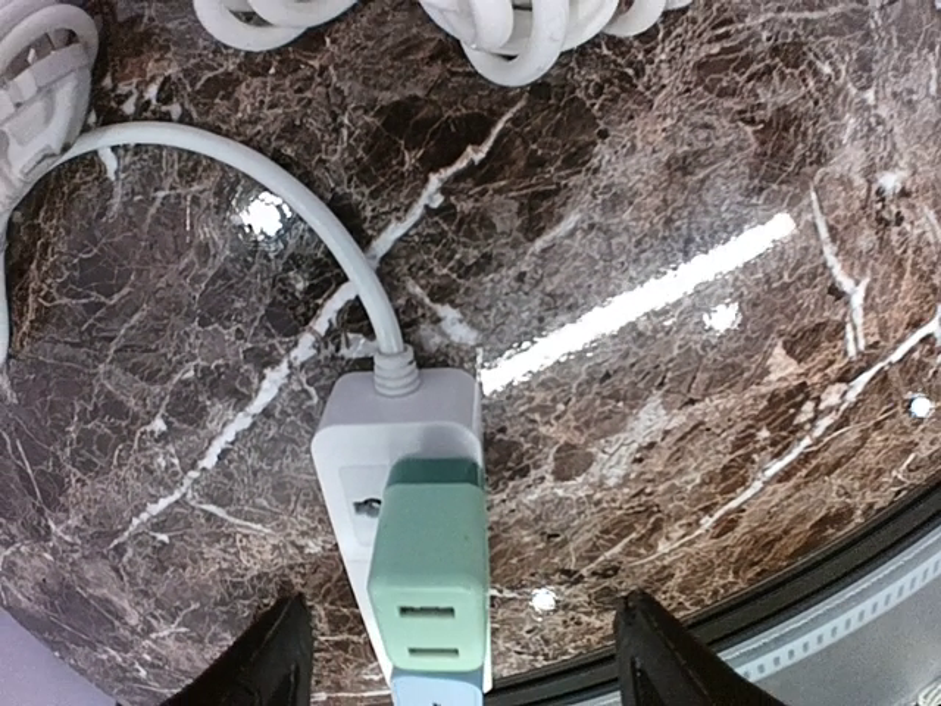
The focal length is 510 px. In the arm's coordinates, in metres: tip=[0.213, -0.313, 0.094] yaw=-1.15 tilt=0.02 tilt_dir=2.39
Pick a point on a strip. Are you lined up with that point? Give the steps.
Strip: at (353, 440)
Spot straight below the gripper: (470, 590)
Offset right in the image ≈ -0.033 m
Offset up in the image ≈ 0.010 m
Image right, in the arm's axes = (cos(yaw), sin(yaw)) = (cos(-1.15), sin(-1.15)) = (0.408, -0.913)
Image up, in the arm's axes = (-sin(yaw), cos(yaw)) = (0.913, 0.408)
Move = offset right × image right + offset up × image up = -0.033 × (0.408, -0.913) + 0.010 × (0.913, 0.408) = (-0.004, 0.034) m
Goal = tip + move = (0.213, -0.313) + (-0.004, 0.034) = (0.209, -0.279) m
Length of the move = √((-0.004)² + 0.034²) = 0.034 m
Lined up (within 0.02 m)? 0.034 ≥ 0.02, so no
